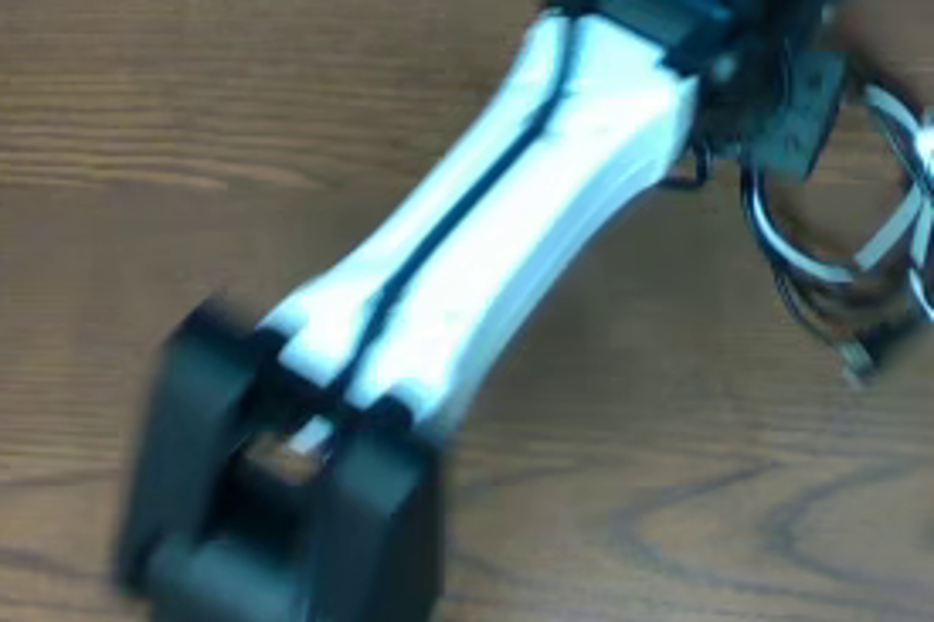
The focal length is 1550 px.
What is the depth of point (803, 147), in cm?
75.3
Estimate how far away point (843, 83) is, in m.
0.75
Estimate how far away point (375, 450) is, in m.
0.46
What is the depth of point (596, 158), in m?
0.54
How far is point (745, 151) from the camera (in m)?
0.76
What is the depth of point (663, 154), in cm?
58.2
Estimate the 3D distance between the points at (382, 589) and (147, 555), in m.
0.09
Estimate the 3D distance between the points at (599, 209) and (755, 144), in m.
0.21
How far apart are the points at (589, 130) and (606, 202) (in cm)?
3.4
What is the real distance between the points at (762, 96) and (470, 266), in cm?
24.0
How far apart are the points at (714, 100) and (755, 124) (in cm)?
12.9
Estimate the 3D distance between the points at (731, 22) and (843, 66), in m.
0.18
